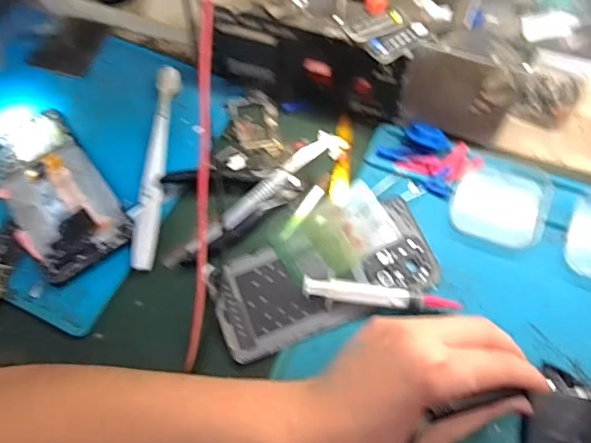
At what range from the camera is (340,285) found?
33.5 cm

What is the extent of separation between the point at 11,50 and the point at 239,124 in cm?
23.7

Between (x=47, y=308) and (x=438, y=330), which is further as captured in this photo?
(x=47, y=308)

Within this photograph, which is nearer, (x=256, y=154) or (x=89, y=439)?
(x=89, y=439)

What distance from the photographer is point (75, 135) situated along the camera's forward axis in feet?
1.369

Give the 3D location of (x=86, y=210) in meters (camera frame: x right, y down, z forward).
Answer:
(-0.159, -0.009, 0.372)

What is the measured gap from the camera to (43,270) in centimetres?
36.0

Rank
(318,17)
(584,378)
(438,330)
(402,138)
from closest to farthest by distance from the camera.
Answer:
(438,330)
(584,378)
(318,17)
(402,138)

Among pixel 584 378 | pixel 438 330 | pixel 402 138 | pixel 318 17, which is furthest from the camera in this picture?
pixel 402 138

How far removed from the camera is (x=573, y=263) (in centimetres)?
34.5

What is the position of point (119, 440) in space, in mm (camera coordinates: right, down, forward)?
(-101, 125, 279)

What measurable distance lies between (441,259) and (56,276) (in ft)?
0.919

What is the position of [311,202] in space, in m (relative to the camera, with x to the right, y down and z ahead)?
(0.013, -0.015, 0.379)

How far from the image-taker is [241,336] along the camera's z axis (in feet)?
1.109

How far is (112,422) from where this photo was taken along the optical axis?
11.11 inches

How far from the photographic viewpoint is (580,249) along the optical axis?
0.347 meters

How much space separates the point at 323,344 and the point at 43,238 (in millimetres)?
224

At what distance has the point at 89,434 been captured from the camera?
0.279 meters

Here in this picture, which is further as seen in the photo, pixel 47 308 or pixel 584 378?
pixel 47 308

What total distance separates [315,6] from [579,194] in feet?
0.778

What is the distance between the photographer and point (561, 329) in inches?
12.97

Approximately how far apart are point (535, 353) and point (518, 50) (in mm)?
205

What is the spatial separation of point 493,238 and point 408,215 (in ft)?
0.209
